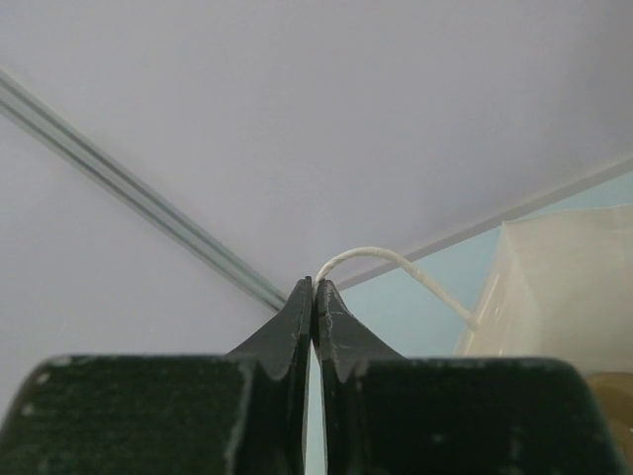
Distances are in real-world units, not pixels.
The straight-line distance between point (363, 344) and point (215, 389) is 5 cm.
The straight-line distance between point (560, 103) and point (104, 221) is 62 cm.
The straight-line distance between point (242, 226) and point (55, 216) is 26 cm.
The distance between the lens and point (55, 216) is 49 cm.
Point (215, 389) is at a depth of 3 cm.
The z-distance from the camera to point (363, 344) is 8 cm.
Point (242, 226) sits 64 cm from the camera.
